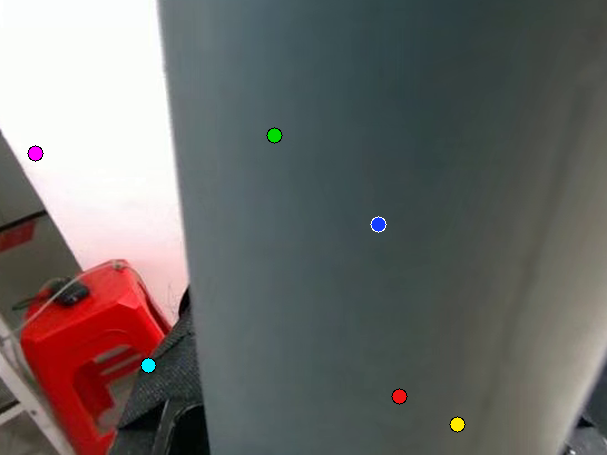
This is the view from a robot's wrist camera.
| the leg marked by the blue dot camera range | 2 inches |
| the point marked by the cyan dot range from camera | 3 inches |
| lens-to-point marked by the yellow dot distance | 2 inches |
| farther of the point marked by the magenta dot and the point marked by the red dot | the point marked by the magenta dot |
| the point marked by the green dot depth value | 2 inches |
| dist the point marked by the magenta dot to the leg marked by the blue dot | 43 inches |
